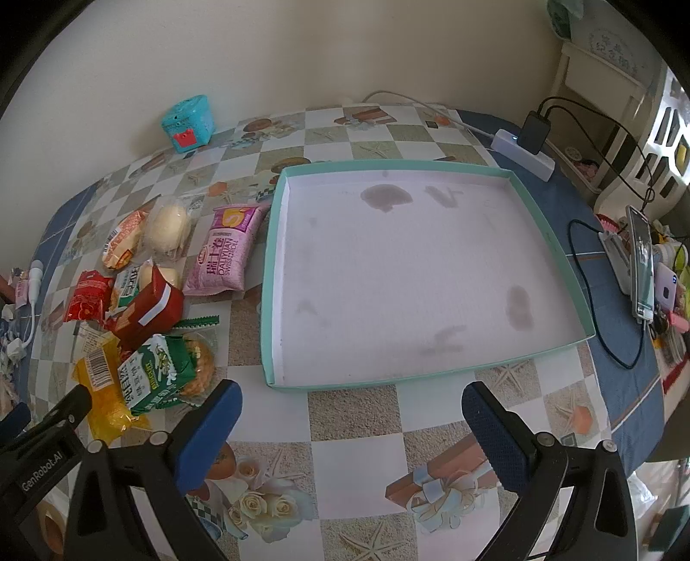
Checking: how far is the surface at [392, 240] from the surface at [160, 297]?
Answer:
22 centimeters.
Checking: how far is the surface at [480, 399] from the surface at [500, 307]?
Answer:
16 centimeters.
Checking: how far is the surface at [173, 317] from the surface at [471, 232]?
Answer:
31 centimeters.
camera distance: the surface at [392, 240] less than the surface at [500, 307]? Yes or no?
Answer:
No.
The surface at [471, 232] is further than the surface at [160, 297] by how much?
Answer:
7 centimeters.
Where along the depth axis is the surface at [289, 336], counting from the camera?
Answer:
21 centimeters.
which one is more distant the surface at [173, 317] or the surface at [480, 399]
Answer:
The surface at [173, 317].
